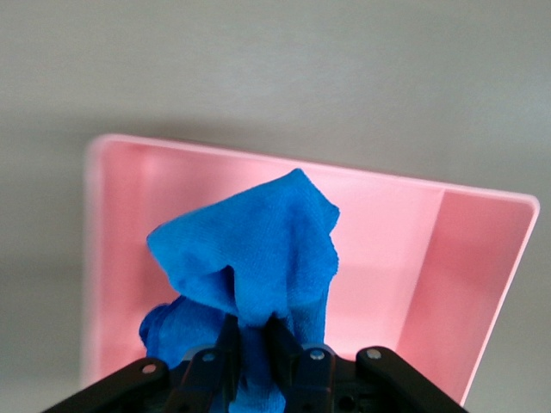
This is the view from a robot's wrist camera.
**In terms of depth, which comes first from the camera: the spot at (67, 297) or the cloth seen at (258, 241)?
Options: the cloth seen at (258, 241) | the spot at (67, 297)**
the cloth seen at (258, 241)

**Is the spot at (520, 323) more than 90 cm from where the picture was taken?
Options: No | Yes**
No

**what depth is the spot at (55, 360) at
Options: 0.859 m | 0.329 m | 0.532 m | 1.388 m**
0.329 m

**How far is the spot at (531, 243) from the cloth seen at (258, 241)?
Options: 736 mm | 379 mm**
379 mm

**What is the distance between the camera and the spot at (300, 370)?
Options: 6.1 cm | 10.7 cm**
10.7 cm

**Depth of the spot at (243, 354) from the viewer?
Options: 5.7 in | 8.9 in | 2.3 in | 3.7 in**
5.7 in

